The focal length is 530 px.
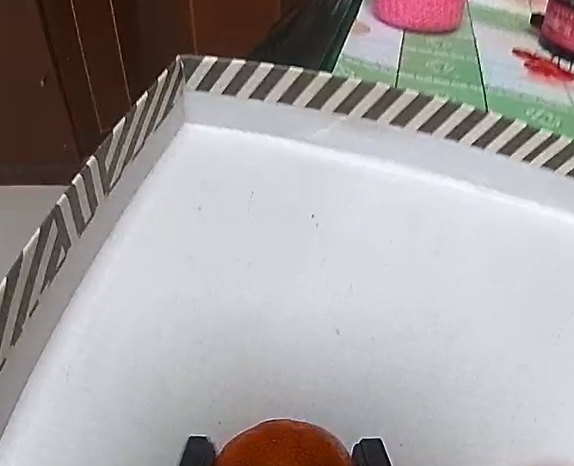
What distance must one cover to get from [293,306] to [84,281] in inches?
2.90

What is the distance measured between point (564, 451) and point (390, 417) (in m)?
0.060

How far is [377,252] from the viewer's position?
200mm

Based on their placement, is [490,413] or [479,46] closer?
[490,413]

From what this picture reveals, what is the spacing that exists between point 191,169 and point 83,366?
0.103m

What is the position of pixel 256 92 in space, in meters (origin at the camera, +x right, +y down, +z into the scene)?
(-0.014, -0.064, 0.234)

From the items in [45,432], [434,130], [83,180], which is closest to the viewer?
[45,432]

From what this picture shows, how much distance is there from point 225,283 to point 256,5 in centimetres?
120.1

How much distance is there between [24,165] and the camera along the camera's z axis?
1.453m

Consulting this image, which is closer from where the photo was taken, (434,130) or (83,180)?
(83,180)

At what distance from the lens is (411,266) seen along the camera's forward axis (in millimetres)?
196

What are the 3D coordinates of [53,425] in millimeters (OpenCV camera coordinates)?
(-69, 54, 138)

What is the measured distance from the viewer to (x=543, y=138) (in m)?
0.215

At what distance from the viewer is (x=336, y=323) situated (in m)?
0.174

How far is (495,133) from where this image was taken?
22.0 centimetres

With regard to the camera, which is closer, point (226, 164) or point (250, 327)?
point (250, 327)

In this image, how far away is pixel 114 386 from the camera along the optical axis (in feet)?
0.491

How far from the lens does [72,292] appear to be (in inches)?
6.73

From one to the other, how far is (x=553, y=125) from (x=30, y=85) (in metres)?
1.322

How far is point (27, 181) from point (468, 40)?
143.8cm

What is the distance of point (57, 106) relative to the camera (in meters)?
1.305

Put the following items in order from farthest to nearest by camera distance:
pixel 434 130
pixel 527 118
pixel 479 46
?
pixel 479 46
pixel 527 118
pixel 434 130

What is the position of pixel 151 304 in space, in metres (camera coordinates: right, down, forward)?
(-0.046, 0.023, 0.174)
